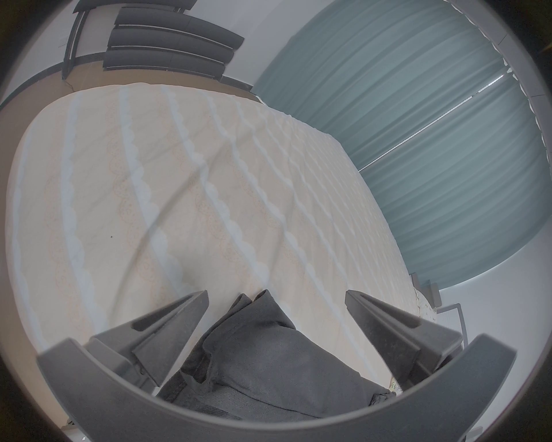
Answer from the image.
In the real scene, the surface at (140, 170) and the surface at (393, 184) are separated by 65 in, point to point.
In the real scene, the surface at (405, 266) and the surface at (295, 256) are separated by 54 in, point to point.
In the real scene, the surface at (397, 260) and the surface at (406, 255) are separated by 32 in, point to point.
Looking through the camera, the surface at (397, 260) is about 31 in away.
The camera depth at the surface at (393, 184) is 45 in.
The z-distance from the camera to the surface at (349, 94) is 43 in.
The surface at (405, 266) and the surface at (406, 255) differ in depth, and the closer of them is the surface at (405, 266).
The distance from the camera to the surface at (140, 170) is 5 in.
